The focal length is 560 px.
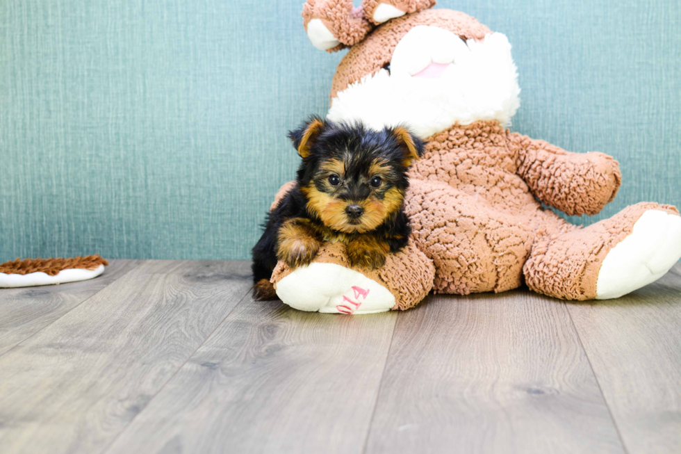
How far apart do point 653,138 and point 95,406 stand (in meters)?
2.73

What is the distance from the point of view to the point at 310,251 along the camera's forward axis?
191 cm

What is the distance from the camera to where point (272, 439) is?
1.19 m

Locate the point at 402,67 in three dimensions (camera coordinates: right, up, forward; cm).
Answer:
(26, 66, 229)

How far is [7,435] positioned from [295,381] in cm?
66

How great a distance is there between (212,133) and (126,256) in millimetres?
842

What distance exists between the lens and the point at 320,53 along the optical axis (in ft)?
9.33

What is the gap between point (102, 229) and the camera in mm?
3039

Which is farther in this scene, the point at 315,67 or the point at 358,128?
the point at 315,67

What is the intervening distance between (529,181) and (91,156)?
88.4 inches

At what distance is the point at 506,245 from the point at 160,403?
1.46m

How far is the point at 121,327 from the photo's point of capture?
1.94 meters

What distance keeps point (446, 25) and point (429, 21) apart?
0.08 m

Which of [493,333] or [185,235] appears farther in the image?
[185,235]

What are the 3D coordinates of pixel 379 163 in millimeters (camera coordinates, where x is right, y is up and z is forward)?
(129, 211, 1832)

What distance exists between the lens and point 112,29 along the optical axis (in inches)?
114

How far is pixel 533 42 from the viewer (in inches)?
109

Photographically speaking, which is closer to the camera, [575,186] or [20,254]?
[575,186]

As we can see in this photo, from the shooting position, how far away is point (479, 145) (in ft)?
7.85

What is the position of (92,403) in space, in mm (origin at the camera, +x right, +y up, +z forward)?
(-602, -428, 1348)

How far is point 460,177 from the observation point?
2383mm

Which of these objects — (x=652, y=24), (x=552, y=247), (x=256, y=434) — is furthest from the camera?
(x=652, y=24)

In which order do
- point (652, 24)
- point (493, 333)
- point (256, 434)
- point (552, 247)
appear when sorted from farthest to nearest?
point (652, 24) > point (552, 247) > point (493, 333) > point (256, 434)
